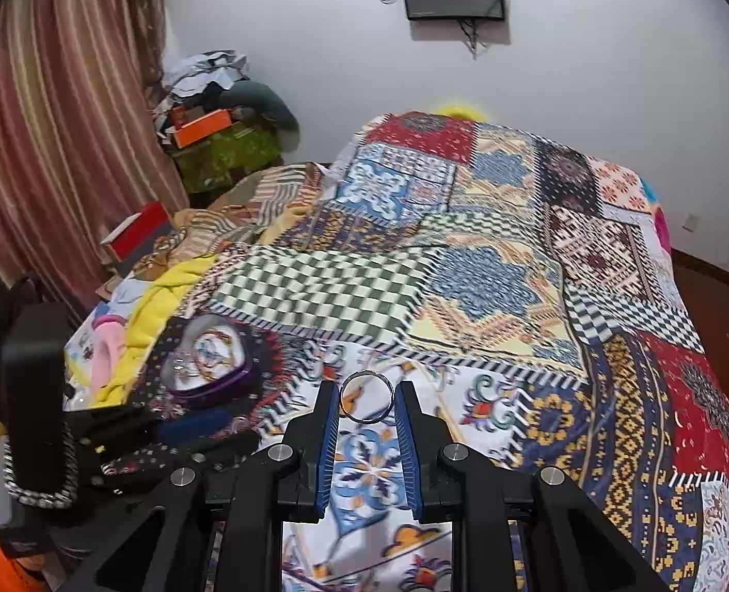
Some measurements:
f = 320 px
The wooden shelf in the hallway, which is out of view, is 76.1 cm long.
(1) which one is more distant the patchwork bedspread seen at <500, 291> or the point at <116, 402>
Solution: the point at <116, 402>
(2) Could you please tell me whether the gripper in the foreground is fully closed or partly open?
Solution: Partly open.
(3) Give the depth of the point at <134, 253> relative to the camera. A rough figure will do. Write numbers in words.
Solution: ninety-five centimetres
(4) Can you tell how far the point at <145, 311> is from the camera? A rough figure will do. Write numbers in words.
Solution: forty-six centimetres
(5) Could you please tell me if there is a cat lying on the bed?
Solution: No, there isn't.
(6) depth check: the point at <149, 399> beyond the point at <493, 370>? Answer yes or no.
Solution: yes
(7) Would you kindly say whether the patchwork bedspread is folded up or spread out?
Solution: The patchwork bedspread is spread out over the bed.
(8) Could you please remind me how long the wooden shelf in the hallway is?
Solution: 76.1 cm
